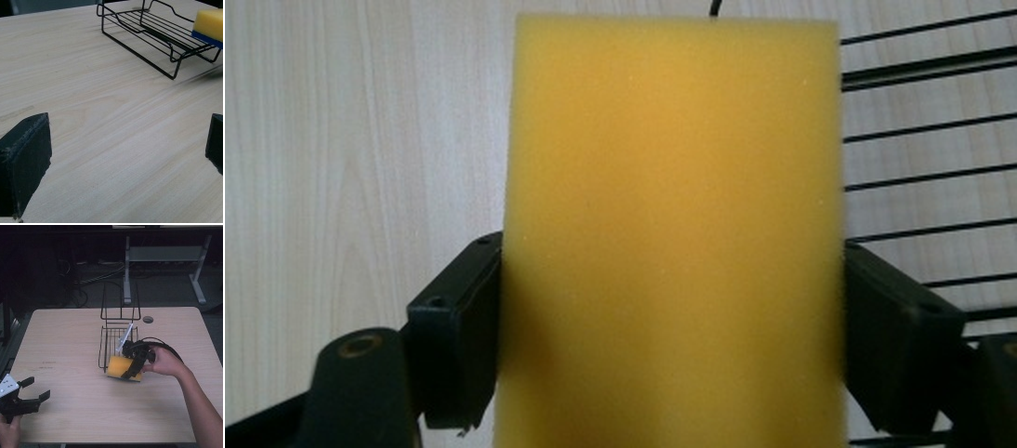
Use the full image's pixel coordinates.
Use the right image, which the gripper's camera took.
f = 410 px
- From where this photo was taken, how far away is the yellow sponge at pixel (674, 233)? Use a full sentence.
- Measured from the camera, the yellow sponge at pixel (674, 233) is 6.9 centimetres away.
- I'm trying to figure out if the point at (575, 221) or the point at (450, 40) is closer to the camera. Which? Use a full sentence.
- Of the point at (575, 221) and the point at (450, 40), the camera is closer to the point at (575, 221).
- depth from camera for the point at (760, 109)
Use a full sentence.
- Along the camera's viewing axis, the point at (760, 109) is 7.1 centimetres out.
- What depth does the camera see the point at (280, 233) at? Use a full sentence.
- The distance from the camera to the point at (280, 233) is 19.3 centimetres.
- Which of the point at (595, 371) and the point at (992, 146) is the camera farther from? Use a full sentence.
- Of the two, the point at (595, 371) and the point at (992, 146), the farther is the point at (992, 146).
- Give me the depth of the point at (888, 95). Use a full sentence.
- The point at (888, 95) sits 17.4 centimetres from the camera.
